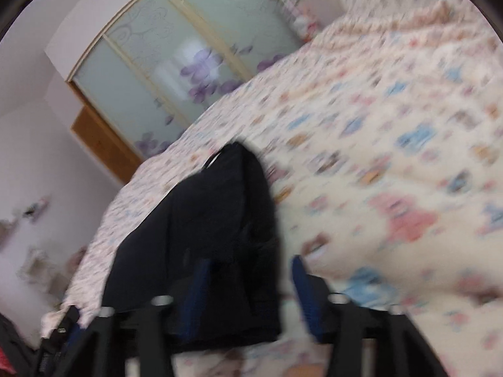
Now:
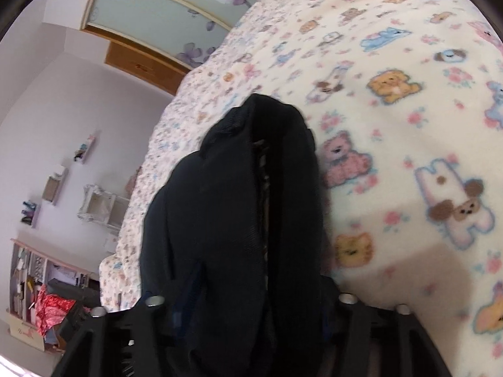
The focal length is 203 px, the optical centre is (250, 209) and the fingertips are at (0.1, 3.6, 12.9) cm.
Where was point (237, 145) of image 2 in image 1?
[229, 164]
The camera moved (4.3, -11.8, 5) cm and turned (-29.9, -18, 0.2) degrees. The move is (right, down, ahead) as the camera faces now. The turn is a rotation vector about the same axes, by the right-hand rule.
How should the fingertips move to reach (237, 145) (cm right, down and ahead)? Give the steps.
Same point in image 1: (229, 164)
Lens distortion: small
Corrected for the turn = (229, 164) rotated by (29.9, 18, -0.2) degrees = (299, 20)
Shift in y = 20 − 145 = -125 px
Pixels from centre = 20 − 209 = -189 px
Depth = (focal length × move down − pixels from centre × move ahead) / shift = (203 × (-11.8) − (-189) × 5) / (-125) = (-2395.4 − (-945)) / (-125) = -1450.4 / (-125) = 11.6 cm
Right of the camera = (x − centre x) × depth / focal length = (237 − 250) × 11.6 / 203 = -0.7 cm
Down from the camera = (y − centre y) × depth / focal length = (145 − 209) × 11.6 / 203 = -3.7 cm
Offset = (right, down, depth) − fingertips = (-0.7, -3.7, 11.6) − (0.1, 3.6, 12.9) = (-0.8, -7.3, -1.3) cm
Is that point where the fingertips would close? no
